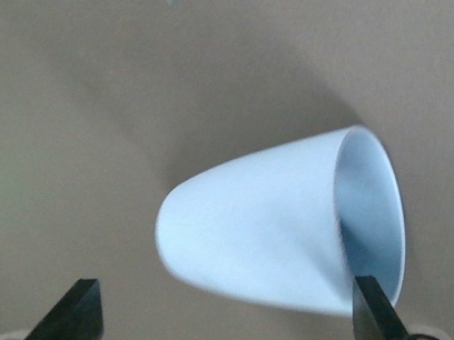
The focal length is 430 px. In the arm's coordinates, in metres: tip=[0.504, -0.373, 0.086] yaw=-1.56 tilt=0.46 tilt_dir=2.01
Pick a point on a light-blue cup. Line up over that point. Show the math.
Light-blue cup: pixel (268, 228)
Where the gripper would land: (250, 278)
Error right in the image ≈ 0.009 m
Error up in the image ≈ 0.025 m
Image right, in the arm's axes = (cos(yaw), sin(yaw)) = (cos(-1.56), sin(-1.56)) = (0.011, -1.000)
Image up, in the arm's axes = (-sin(yaw), cos(yaw)) = (1.000, 0.011)
Move = error right × image right + error up × image up = 0.009 × (0.011, -1.000) + 0.025 × (1.000, 0.011) = (0.025, -0.009) m
Goal = tip + move = (0.504, -0.373) + (0.025, -0.009) = (0.529, -0.382) m
Distance to move = √(0.025² + (-0.009)²) = 0.027 m
Already lined up (within 0.02 m)? 0.027 ≥ 0.02, so no
